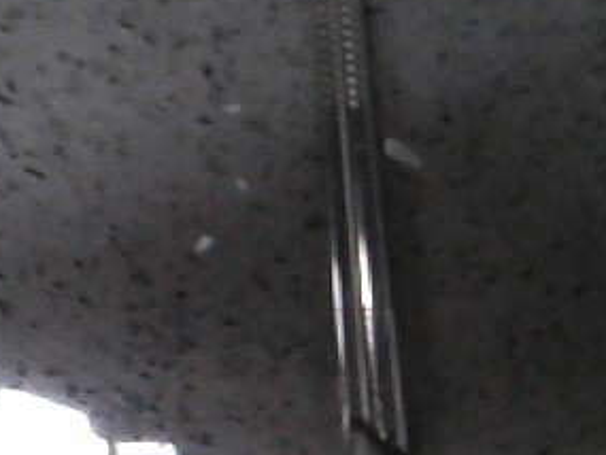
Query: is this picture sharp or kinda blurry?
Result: it's pretty blurry and on the dark side.
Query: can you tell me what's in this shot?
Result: a long shiny object lies across a grey speckled surface with a few small white bits scattered around, and there's a bright white patch in the bottom left corner.
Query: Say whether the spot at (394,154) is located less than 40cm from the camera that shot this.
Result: yep
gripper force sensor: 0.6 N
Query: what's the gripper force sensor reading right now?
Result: it's reading 0.6 N.
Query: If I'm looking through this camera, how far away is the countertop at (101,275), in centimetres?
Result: The camera sees the countertop at (101,275) at a depth of 18.2cm.
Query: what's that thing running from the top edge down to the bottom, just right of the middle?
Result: it's a long, thin, shiny metallic-looking strip with ridges near its top end.
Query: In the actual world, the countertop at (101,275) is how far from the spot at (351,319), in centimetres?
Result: The spot at (351,319) lies at a distance from the countertop at (101,275) of about 4.5cm.
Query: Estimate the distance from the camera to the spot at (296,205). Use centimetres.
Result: The depth of the spot at (296,205) is 18.4cm.
